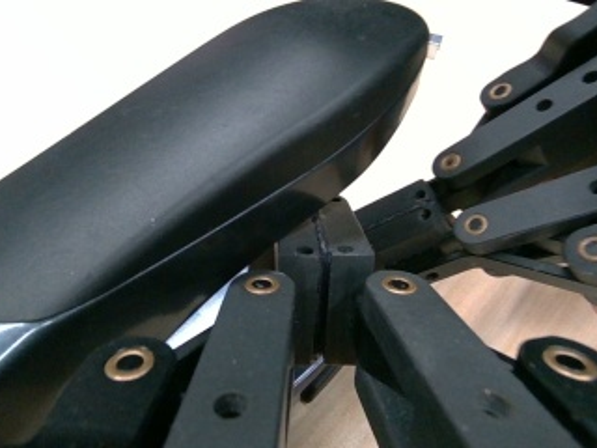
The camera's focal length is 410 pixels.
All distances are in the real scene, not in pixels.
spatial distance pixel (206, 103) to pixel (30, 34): 29.5 cm
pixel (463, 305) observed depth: 14.7 cm
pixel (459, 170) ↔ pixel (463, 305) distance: 6.6 cm
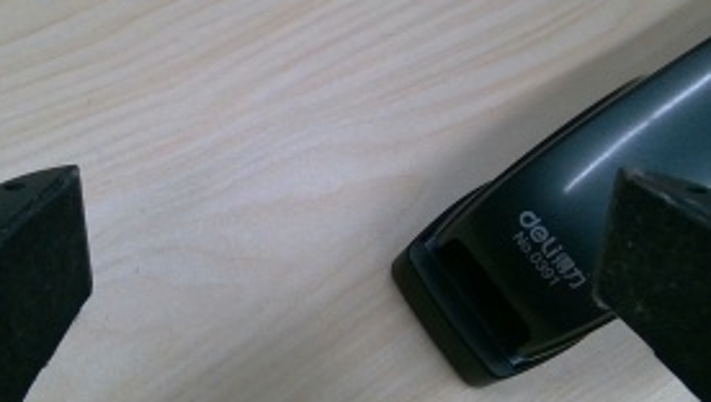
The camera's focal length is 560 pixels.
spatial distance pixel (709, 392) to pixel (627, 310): 1.7 cm
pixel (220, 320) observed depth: 16.2 cm
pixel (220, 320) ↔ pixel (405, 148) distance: 8.6 cm
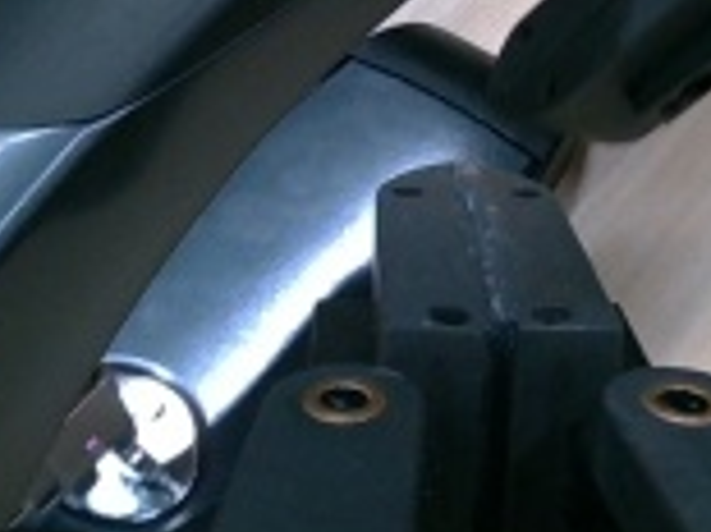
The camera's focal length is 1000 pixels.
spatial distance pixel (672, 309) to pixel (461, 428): 10.7 cm
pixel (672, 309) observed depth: 17.6 cm
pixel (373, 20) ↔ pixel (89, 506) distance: 8.3 cm
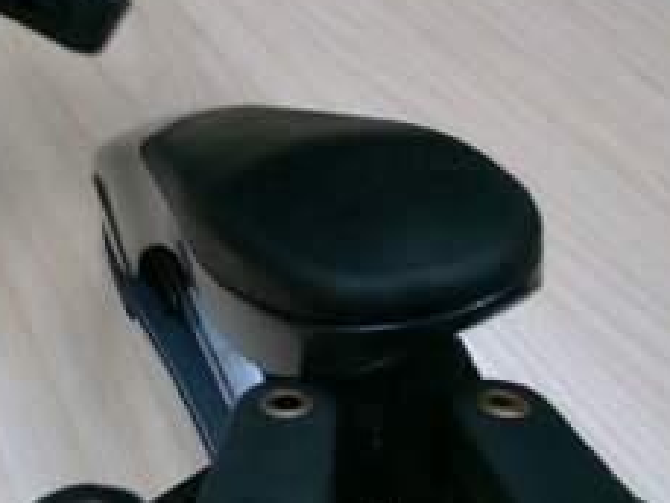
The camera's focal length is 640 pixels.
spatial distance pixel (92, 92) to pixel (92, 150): 4.6 cm
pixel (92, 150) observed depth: 32.0 cm
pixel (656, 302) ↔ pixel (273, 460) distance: 26.6 cm
